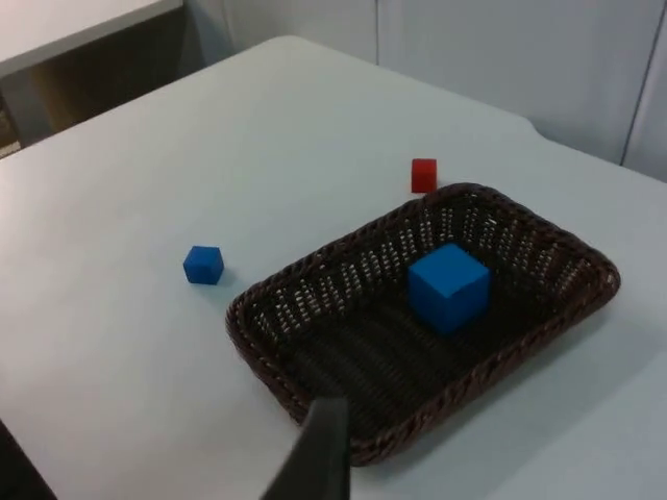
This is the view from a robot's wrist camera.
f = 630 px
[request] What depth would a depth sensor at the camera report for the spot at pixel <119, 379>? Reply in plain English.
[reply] Estimated at 55.5 centimeters.
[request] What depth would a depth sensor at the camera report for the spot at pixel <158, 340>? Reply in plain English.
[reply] Estimated at 58.6 centimeters.
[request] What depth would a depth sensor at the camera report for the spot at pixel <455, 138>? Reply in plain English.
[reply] Estimated at 81.3 centimeters.
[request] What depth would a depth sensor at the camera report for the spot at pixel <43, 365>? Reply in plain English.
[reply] Estimated at 57.2 centimeters.
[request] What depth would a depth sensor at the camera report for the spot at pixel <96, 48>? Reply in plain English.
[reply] Estimated at 132.4 centimeters.
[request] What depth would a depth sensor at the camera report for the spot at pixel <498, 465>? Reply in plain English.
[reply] Estimated at 47.0 centimeters.
